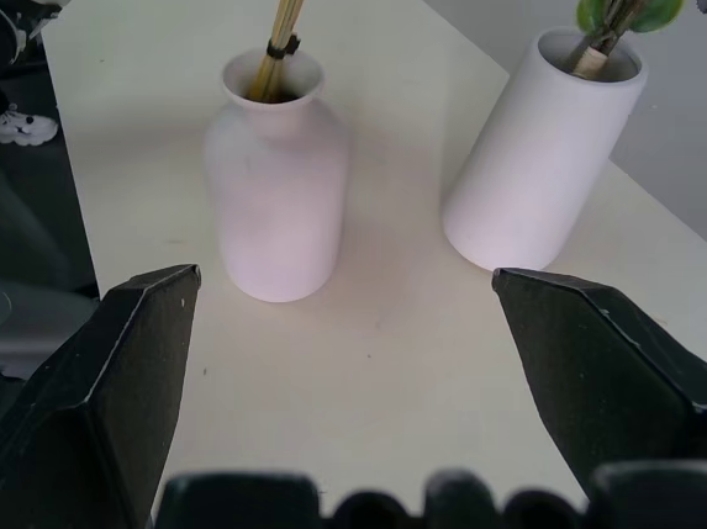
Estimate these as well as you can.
Any idea how wide the tall vase is? (Unit: centimeters) Tell me briefly.

6.6 cm wide.

